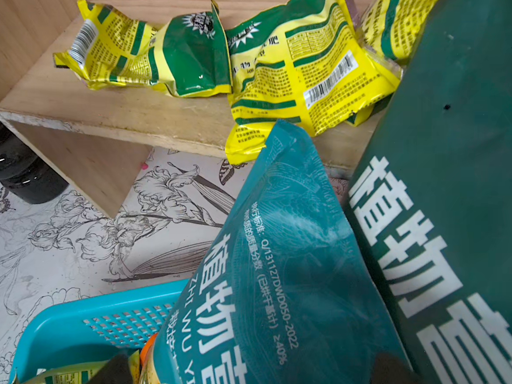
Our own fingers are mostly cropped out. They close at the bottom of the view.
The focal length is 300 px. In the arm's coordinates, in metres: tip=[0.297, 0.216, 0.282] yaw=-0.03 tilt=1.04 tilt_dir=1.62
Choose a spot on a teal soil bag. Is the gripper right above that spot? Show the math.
Teal soil bag: pixel (273, 285)
Spot straight below the gripper: (270, 381)
Gap right in the image ≈ 0.002 m
Gap up in the image ≈ 0.042 m
Image right, in the arm's axes = (cos(yaw), sin(yaw)) = (cos(-0.03), sin(-0.03)) = (1.000, -0.030)
Image up, in the arm's axes = (-sin(yaw), cos(yaw)) = (0.030, 1.000)
Move = gap right × image right + gap up × image up = 0.002 × (1.000, -0.030) + 0.042 × (0.030, 1.000) = (0.003, 0.042) m
Target = tip + move = (0.297, 0.216) + (0.003, 0.042) = (0.300, 0.258) m
Distance to move = √(0.003² + 0.042²) = 0.042 m
Lined up (within 0.02 m)? 0.042 ≥ 0.02, so no
